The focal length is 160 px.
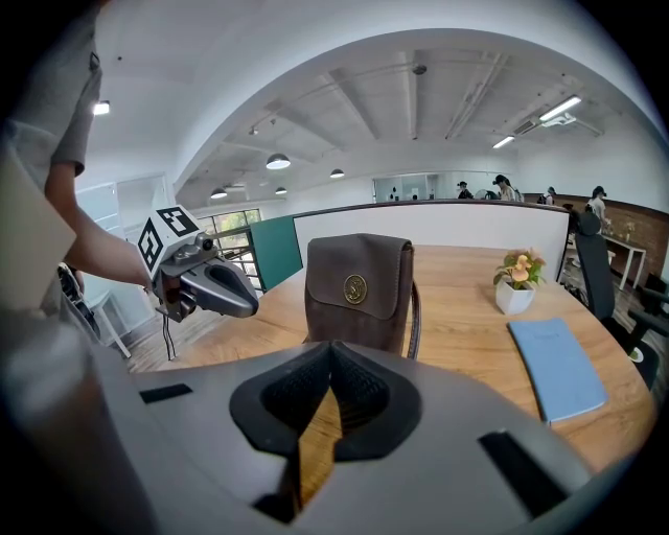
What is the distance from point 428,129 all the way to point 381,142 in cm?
198.9

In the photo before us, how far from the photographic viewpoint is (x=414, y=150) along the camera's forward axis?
5.313 meters

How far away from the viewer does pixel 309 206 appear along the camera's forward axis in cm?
743.8

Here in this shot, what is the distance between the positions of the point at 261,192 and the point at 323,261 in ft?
24.419

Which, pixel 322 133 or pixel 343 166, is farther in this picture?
pixel 343 166

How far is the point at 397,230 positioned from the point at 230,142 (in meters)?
4.878

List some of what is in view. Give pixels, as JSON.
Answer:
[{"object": "white vaulted ceiling", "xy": [418, 85]}]

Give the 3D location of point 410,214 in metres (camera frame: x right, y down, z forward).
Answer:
(0.414, -0.271, 0.811)

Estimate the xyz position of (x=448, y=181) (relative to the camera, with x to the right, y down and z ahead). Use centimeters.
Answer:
(492.3, -358.4, 555.6)

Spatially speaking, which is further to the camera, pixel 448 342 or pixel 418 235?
pixel 418 235

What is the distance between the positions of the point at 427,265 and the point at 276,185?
768.1 cm

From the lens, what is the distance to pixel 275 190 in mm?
6684

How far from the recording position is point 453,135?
408.7cm

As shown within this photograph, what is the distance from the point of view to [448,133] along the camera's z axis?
13.238ft

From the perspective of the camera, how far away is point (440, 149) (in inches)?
192.62

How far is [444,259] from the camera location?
1.960 ft

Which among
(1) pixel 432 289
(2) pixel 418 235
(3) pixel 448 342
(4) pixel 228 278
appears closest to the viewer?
(4) pixel 228 278

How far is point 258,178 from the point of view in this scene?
5794mm
